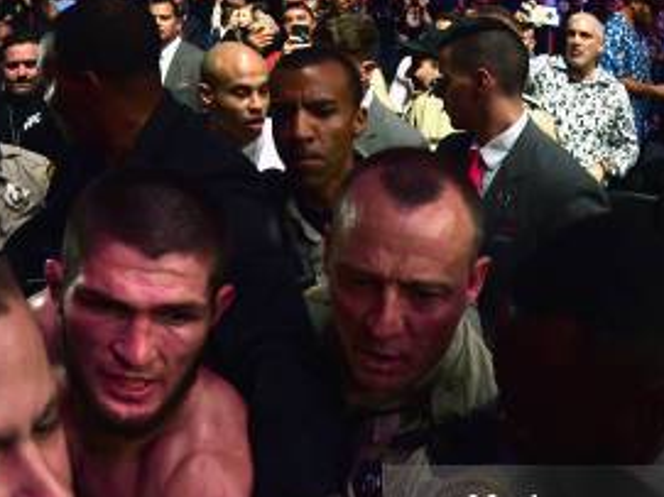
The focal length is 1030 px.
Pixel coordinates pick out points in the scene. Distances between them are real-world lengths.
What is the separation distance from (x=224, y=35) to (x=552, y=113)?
12.0ft

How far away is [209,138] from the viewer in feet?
7.89

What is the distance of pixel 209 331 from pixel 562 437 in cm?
61

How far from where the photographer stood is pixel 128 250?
1625 millimetres

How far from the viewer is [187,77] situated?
5.25m

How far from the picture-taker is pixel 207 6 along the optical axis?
10410 mm

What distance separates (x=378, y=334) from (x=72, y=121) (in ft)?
3.56

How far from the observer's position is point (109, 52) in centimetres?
235

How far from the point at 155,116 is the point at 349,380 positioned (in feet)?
2.85

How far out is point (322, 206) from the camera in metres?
3.25

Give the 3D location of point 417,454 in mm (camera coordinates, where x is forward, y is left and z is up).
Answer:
(1598, -133, -320)

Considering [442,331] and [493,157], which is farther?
[493,157]

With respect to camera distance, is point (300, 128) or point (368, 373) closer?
point (368, 373)

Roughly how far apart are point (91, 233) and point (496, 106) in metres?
2.05

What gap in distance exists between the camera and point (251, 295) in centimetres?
198

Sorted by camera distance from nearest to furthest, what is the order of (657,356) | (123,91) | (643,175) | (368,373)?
(657,356) < (368,373) < (123,91) < (643,175)

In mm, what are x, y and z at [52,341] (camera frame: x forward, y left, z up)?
(1775, 491, -162)

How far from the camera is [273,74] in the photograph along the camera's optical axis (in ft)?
11.1

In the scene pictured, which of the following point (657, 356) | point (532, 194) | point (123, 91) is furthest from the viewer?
point (532, 194)

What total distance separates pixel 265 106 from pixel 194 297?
2640mm

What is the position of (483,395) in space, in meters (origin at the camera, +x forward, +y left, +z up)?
(1.91, -0.28, -0.27)

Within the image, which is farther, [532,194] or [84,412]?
[532,194]

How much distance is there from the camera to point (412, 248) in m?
1.85
